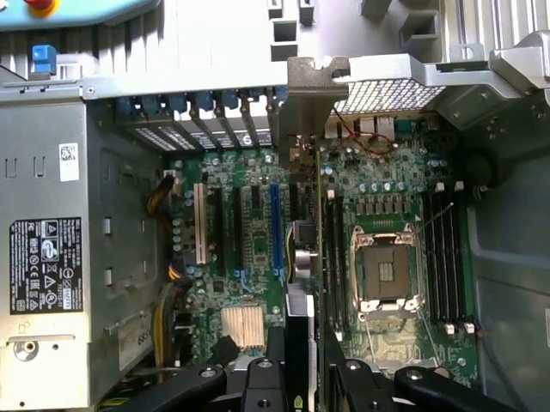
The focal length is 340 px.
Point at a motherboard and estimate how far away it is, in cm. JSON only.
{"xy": [396, 298], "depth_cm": 36.1}
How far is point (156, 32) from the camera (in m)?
0.408
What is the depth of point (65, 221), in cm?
22.9
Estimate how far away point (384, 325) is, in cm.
36.1
